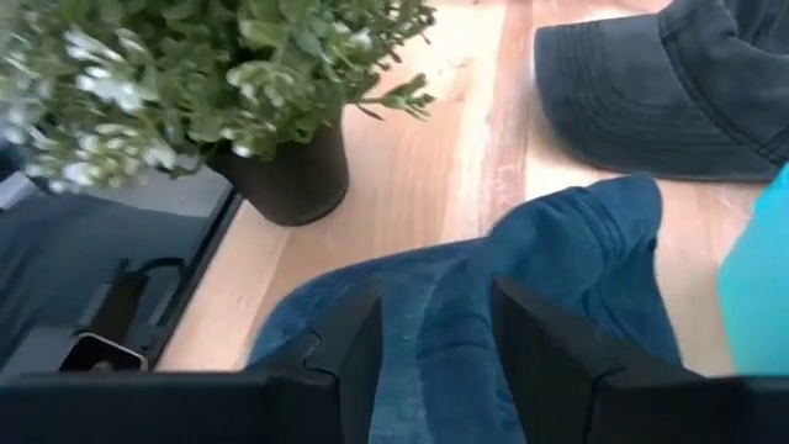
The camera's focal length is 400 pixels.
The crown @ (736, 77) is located 22.2 centimetres from the end effector's fingertips.
